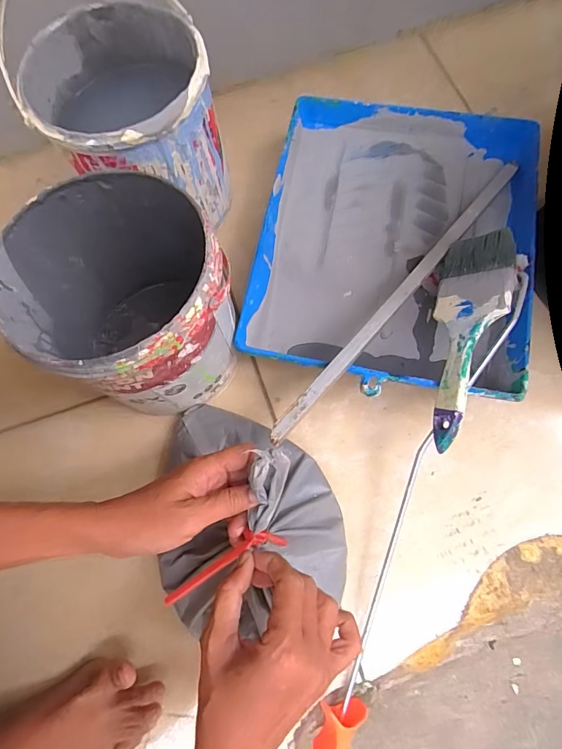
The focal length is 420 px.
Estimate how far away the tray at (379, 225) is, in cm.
49.1
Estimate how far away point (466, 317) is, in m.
0.383
